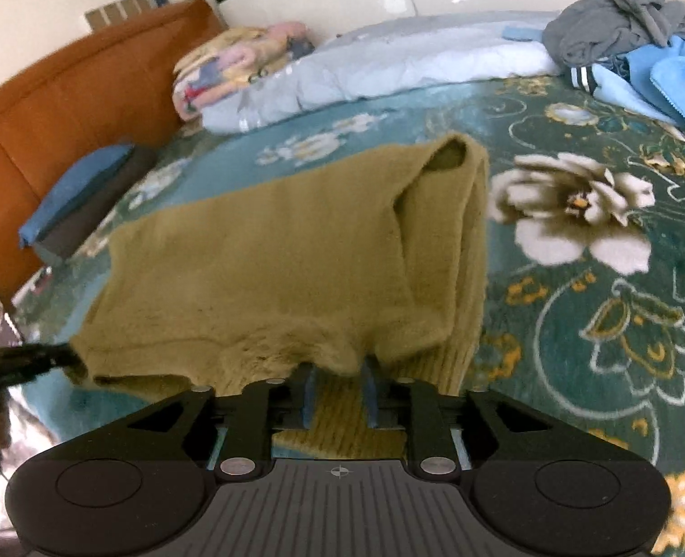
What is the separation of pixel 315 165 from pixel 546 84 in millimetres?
389

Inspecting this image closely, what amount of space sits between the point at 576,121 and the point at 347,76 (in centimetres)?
41.5

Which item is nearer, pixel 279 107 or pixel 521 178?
pixel 521 178

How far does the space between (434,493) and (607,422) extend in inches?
5.24

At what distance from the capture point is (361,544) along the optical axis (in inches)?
1.47

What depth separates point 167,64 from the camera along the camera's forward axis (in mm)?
1092

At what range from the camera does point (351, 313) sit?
18.7 centimetres

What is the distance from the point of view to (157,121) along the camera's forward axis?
1.074 m

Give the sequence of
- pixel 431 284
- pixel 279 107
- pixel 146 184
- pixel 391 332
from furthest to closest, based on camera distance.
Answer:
pixel 146 184 > pixel 279 107 > pixel 431 284 > pixel 391 332

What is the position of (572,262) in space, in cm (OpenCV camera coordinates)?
(14.7, -1.1, 18.1)

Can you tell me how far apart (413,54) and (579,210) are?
0.475m

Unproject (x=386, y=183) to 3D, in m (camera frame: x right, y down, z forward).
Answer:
(0.032, -0.068, 0.235)

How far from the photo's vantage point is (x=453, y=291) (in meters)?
0.174

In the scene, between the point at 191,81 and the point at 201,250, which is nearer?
the point at 201,250

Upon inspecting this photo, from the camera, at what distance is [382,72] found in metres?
0.523

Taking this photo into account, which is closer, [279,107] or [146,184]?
[279,107]

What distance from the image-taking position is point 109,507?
36 millimetres

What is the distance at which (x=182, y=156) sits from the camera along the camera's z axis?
2.663ft

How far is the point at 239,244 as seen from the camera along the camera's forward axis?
0.910ft

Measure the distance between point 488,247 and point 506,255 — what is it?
0.048 feet

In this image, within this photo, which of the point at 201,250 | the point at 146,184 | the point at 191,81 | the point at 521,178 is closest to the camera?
the point at 521,178

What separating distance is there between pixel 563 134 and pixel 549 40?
269 mm

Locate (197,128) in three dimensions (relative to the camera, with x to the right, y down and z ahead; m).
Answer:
(-0.495, -0.519, 1.009)
